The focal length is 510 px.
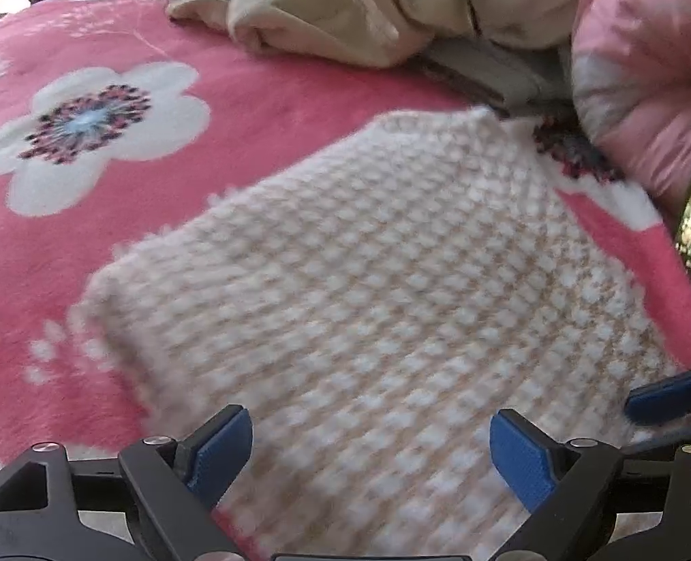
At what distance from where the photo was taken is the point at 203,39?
572 mm

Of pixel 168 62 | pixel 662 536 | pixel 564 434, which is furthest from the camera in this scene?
pixel 168 62

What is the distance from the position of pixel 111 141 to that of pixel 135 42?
24.5cm

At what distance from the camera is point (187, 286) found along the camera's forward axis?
22.5 centimetres

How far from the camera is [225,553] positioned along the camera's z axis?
6.1cm

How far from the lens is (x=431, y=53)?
0.509 m

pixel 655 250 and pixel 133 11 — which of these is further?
pixel 133 11

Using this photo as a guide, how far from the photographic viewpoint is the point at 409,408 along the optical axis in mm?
183

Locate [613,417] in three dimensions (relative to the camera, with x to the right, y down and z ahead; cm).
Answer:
(11.4, 5.8, 19.1)

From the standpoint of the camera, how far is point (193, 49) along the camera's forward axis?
21.60 inches

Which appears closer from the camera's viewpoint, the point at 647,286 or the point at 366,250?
the point at 366,250

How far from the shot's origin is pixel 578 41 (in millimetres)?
415

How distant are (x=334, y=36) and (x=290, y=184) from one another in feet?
1.029

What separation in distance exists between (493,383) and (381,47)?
0.426 meters

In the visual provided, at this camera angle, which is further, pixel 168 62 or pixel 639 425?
pixel 168 62

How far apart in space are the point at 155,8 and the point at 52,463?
0.734m

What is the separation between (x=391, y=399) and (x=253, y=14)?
18.60 inches

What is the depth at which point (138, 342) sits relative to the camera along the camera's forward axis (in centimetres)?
21.2

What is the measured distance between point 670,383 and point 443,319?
0.102 metres

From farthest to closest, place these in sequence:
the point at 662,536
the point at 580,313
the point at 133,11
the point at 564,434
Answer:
1. the point at 133,11
2. the point at 580,313
3. the point at 564,434
4. the point at 662,536

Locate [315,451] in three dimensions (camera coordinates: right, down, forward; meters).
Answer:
(-0.011, 0.059, 0.169)

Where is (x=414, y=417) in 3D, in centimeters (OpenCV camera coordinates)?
(2.5, 4.9, 17.9)

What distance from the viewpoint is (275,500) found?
15.9 centimetres
